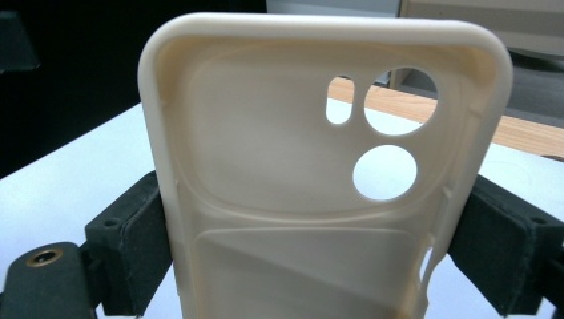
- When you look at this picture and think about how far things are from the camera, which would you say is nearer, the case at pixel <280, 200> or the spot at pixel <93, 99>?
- the case at pixel <280, 200>
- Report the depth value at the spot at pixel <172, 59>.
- about 6.4 centimeters
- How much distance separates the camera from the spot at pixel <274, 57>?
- about 6.7 centimeters
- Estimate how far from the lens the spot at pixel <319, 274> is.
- about 9.1 centimeters
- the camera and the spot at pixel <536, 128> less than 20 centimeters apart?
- no
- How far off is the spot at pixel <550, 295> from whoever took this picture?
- about 6.3 centimeters
